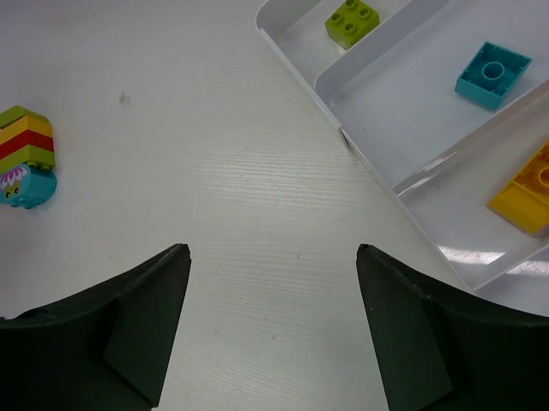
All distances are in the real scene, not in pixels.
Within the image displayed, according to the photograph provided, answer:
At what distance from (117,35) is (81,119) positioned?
0.111 meters

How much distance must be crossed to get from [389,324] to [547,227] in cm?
17.8

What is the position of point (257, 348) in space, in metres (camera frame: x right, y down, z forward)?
(-0.011, 0.118, 0.276)

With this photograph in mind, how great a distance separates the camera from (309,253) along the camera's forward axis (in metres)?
0.274

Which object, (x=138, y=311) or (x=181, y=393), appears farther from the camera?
(x=181, y=393)

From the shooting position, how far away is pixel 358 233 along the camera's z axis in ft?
0.861

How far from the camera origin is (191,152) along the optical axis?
335 millimetres

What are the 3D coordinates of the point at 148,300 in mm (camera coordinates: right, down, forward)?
(-37, 29, 103)

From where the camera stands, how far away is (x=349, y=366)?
0.248 metres

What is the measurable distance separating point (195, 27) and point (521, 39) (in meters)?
0.298

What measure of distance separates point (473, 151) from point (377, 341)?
182mm

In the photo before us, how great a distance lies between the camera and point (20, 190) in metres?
0.376

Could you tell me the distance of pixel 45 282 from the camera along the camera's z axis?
38.0cm

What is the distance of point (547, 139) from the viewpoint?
0.206 m

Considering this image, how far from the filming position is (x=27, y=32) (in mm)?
478

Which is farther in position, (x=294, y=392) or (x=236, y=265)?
(x=236, y=265)

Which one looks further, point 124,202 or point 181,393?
point 124,202

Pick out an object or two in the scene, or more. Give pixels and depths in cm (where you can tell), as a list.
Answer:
- lime green brick (352,21): 26.8 cm
- orange-yellow brick (527,197): 20.7 cm
- white tray (379,173)
- teal brick (492,74): 23.3 cm
